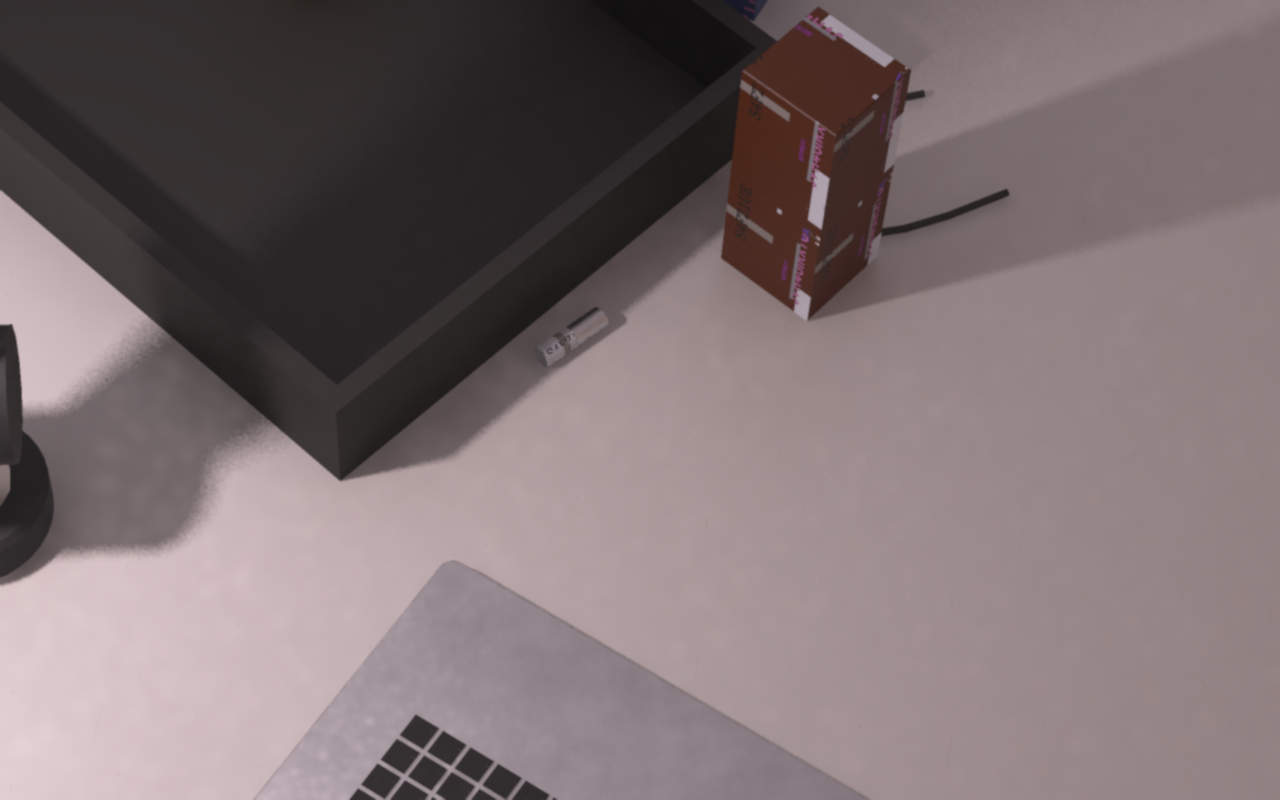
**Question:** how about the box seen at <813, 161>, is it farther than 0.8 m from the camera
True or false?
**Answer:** true

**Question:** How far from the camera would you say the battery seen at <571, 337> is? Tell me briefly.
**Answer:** 1.93 m or so.

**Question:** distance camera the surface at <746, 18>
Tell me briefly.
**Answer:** The surface at <746, 18> sits about 2.01 m away.

